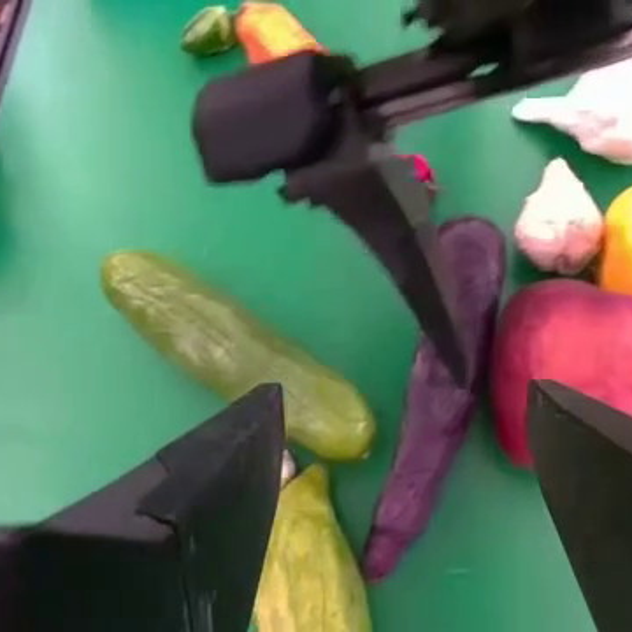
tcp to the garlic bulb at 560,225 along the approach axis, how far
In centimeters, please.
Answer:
16.1 centimeters
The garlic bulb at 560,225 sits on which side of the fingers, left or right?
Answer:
right
